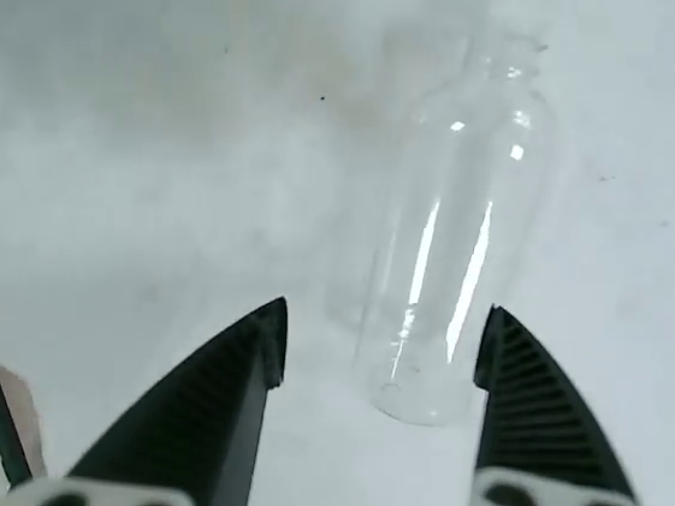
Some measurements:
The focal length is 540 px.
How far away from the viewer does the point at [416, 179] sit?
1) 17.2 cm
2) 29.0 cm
1
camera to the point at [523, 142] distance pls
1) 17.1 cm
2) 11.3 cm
1
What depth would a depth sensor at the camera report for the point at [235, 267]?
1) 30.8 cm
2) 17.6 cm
2
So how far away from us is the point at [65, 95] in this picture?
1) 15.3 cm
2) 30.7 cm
1
